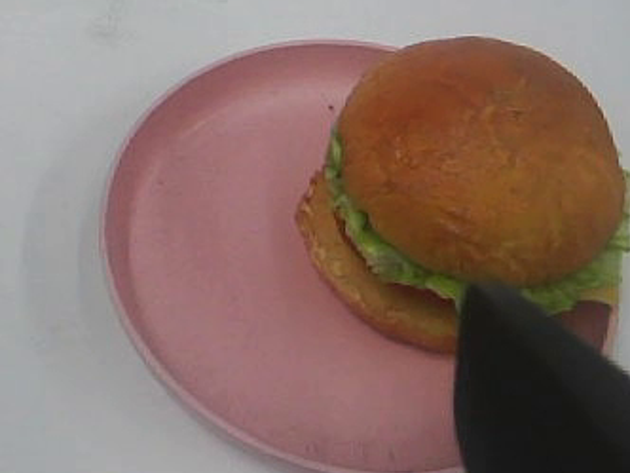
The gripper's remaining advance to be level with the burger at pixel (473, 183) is 18.0 cm.
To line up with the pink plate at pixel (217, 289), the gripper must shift right.
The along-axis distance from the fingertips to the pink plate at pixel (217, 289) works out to 23.6 cm.
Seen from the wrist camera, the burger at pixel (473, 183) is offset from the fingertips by 9.5 cm right.
